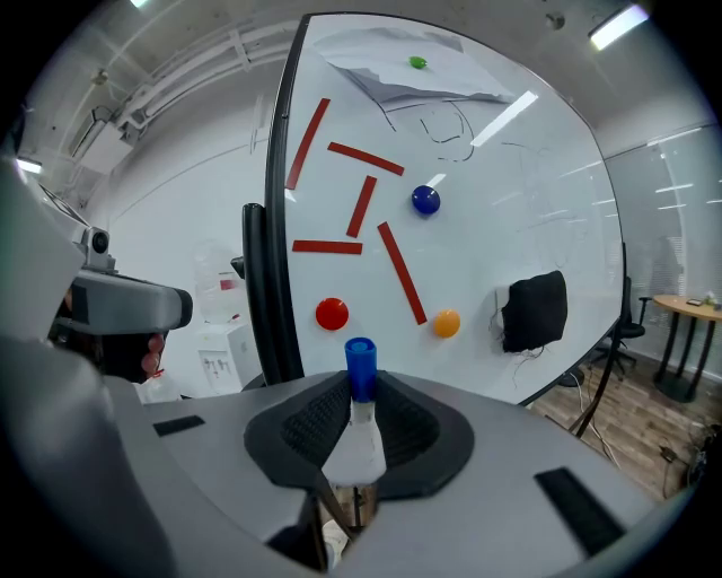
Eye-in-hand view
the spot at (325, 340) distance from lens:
6.2 inches
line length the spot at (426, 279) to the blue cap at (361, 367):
4.2 inches
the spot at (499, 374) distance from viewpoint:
7.1 inches
